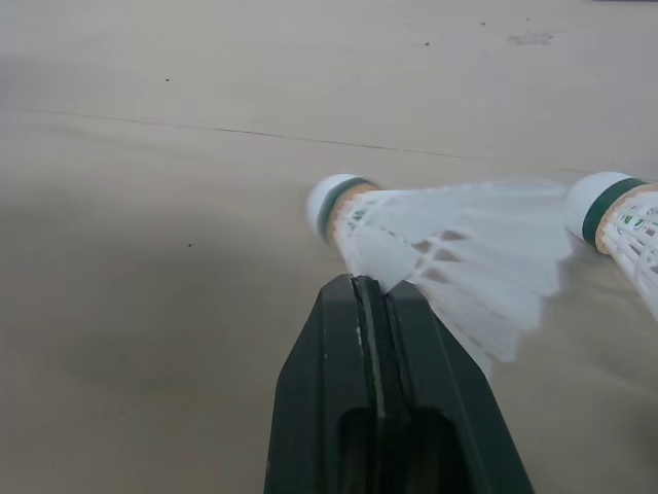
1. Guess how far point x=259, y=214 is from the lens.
Approx. 155 millimetres
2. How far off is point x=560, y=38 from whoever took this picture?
Approx. 270 millimetres
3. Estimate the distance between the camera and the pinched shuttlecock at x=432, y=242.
Approx. 124 millimetres
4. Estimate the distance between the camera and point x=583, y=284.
Approx. 121 millimetres
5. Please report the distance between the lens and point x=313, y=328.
Approx. 70 millimetres
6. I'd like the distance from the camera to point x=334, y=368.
Approx. 61 millimetres
